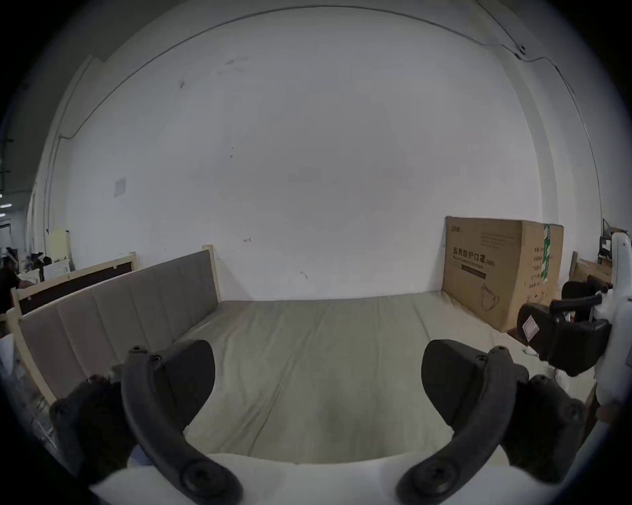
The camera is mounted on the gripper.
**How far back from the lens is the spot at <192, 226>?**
111.6 centimetres

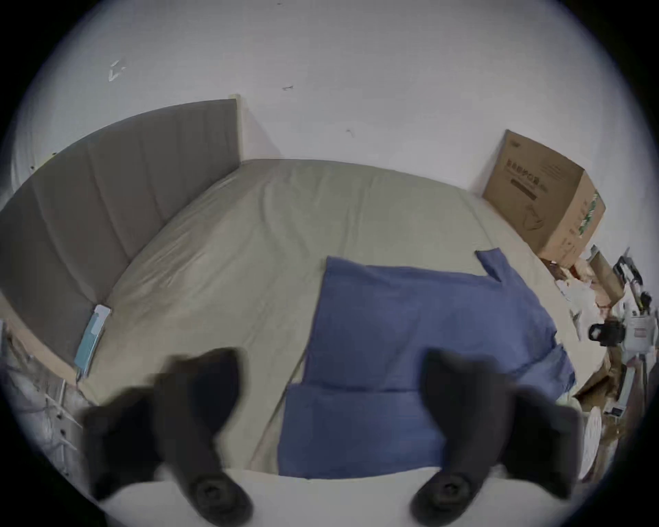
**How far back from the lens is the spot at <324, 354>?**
25.9 centimetres

